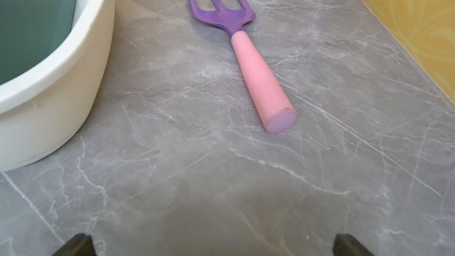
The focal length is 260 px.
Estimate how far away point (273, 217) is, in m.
0.168
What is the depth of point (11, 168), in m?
0.160
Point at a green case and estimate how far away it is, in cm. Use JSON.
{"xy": [20, 25], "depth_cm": 21.9}
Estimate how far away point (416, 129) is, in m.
0.219
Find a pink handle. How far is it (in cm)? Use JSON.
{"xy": [275, 110], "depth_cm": 19.1}
